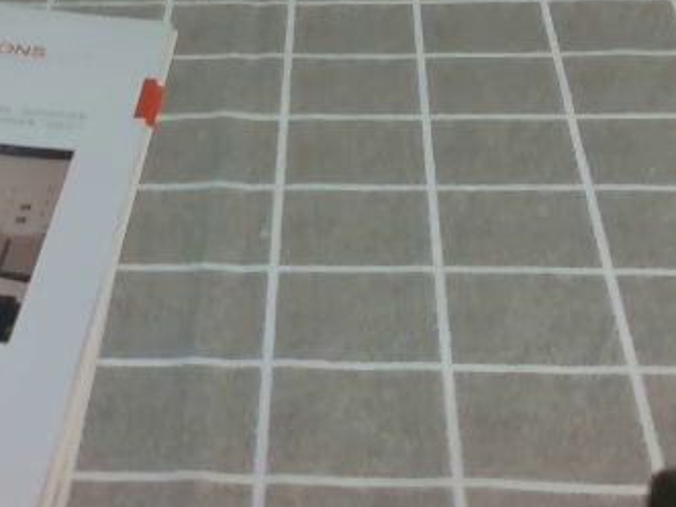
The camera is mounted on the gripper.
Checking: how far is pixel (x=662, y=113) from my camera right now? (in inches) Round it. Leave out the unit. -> 17
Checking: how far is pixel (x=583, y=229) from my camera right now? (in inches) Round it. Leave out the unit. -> 15
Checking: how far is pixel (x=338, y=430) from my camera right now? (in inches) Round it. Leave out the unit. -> 12
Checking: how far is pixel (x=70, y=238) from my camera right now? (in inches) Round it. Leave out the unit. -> 14
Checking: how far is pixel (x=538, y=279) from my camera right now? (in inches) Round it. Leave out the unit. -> 14
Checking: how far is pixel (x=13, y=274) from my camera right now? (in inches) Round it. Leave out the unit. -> 14
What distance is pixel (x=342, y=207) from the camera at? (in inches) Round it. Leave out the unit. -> 15
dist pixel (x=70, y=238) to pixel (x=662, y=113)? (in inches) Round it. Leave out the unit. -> 8
